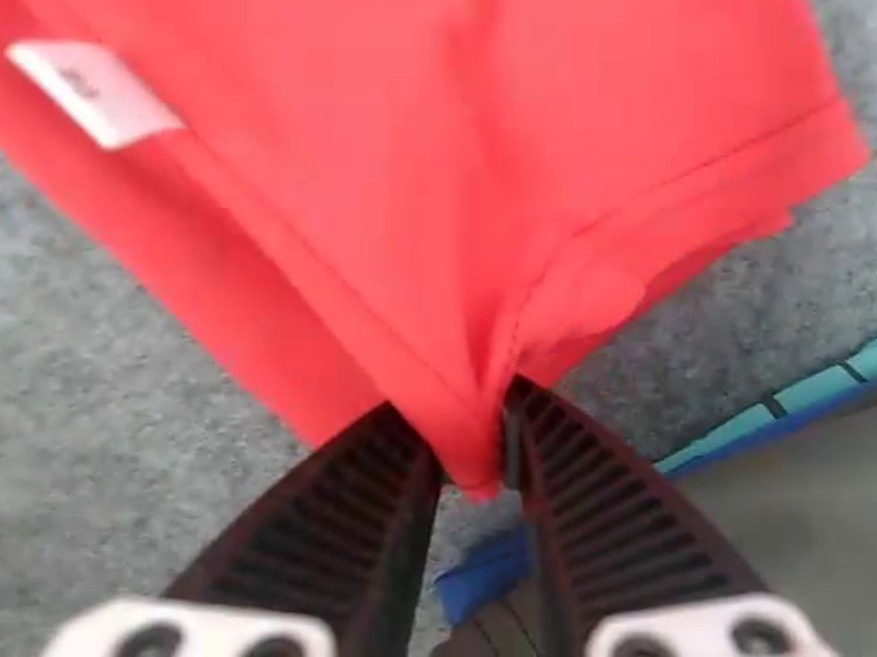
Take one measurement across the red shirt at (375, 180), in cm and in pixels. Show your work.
Physical size ≈ 17.6 cm
Opposite edges: (32, 180), (838, 180)
Size in pixels = 838 − 32 = 806 px
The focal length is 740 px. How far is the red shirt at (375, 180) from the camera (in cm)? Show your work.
Distance from the camera = focal length × physical size ÷ size in pixels = 740 × 17.6 ÷ 806 = 16.2 cm
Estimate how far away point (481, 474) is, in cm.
12.5
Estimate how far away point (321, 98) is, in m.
0.148
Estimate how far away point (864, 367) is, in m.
0.205
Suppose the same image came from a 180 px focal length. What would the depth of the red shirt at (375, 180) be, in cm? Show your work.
Distance from the camera = focal length × physical size ÷ size in pixels = 180 × 17.6 ÷ 806 = 3.9 cm
